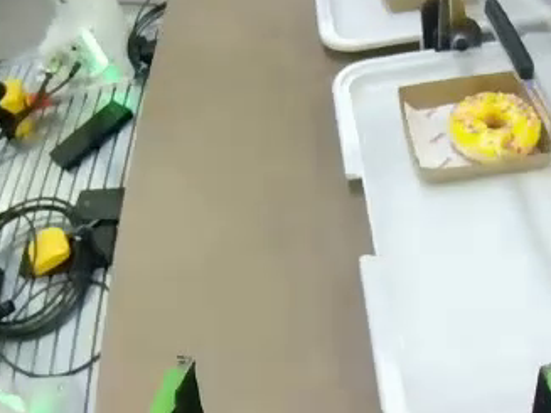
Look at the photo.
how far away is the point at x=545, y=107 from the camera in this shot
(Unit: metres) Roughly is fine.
Somewhere near 0.37 m.
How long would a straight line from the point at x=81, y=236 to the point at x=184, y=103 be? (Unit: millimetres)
The distance is about 243 mm.
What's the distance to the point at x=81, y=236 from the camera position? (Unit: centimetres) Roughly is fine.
Maybe 83 cm.
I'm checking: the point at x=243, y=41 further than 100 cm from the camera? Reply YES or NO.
NO
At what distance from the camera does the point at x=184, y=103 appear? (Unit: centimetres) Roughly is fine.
Around 77 cm.
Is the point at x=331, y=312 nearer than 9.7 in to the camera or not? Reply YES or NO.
NO
